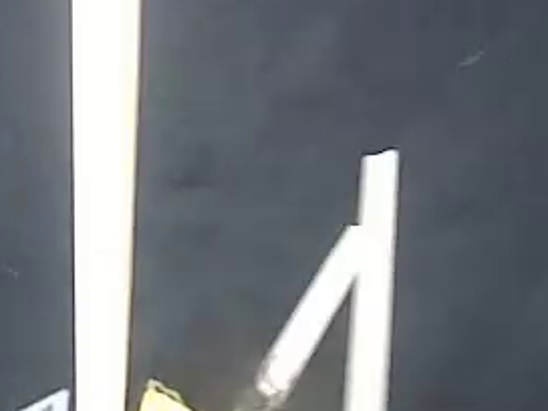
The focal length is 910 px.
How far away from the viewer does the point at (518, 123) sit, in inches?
Roughly 13.6 inches.
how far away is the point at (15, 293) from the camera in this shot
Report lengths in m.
Roughly 0.285 metres.
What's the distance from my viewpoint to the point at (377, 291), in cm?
Roughly 31.6 centimetres.
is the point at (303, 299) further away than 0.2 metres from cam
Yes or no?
Yes.
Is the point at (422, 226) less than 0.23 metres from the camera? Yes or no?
No.
